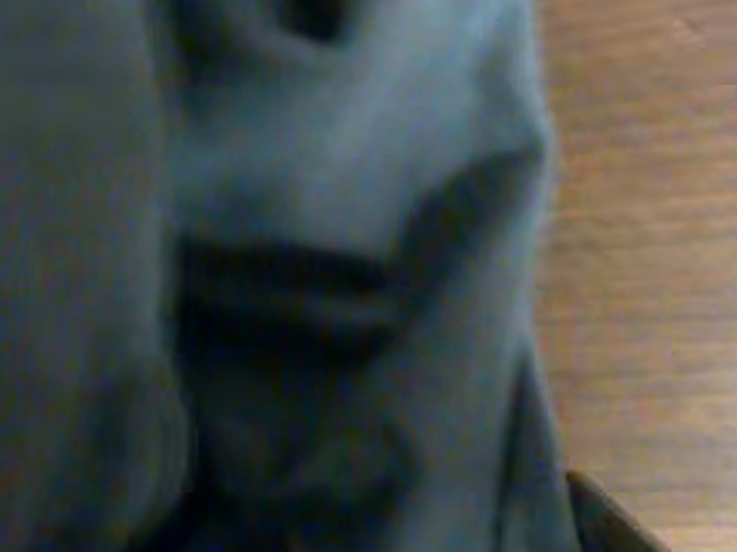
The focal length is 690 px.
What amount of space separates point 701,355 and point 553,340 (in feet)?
0.065

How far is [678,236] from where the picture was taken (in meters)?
0.089

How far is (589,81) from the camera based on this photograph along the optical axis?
89 mm

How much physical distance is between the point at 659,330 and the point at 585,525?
0.031 metres

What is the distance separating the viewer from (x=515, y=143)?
8.8 centimetres

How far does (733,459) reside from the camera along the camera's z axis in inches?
3.64

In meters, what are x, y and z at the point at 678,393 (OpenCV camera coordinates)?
(0.043, 0.016, 0.093)

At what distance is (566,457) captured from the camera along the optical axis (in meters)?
0.095

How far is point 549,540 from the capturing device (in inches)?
3.28

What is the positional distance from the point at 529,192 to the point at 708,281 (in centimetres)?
2.7

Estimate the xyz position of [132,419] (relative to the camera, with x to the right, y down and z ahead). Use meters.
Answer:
(-0.032, 0.019, 0.095)

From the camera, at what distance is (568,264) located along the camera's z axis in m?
0.094

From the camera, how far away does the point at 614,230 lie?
0.091 m

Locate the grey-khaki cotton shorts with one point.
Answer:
(317, 200)

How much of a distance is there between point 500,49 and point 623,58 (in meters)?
0.016
